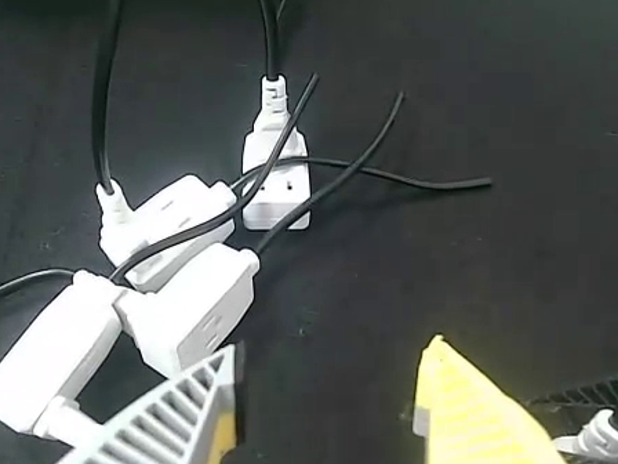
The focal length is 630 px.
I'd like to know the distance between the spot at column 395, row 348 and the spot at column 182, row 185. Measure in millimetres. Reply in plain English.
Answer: From the spot at column 395, row 348 to the spot at column 182, row 185 it is 107 mm.
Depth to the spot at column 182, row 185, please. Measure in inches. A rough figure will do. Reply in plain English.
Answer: From the viewpoint of this photo, the spot at column 182, row 185 is 10 in away.
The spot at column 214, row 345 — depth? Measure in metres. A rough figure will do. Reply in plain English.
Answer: Looking through the camera, the spot at column 214, row 345 is about 0.23 m away.
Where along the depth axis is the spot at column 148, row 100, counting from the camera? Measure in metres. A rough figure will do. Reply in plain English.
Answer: The distance between the lens and the spot at column 148, row 100 is 0.32 m.
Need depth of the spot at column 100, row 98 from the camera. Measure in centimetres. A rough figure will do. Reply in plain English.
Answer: Along the camera's viewing axis, the spot at column 100, row 98 is 18 cm out.
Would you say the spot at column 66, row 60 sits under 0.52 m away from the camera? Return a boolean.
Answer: true
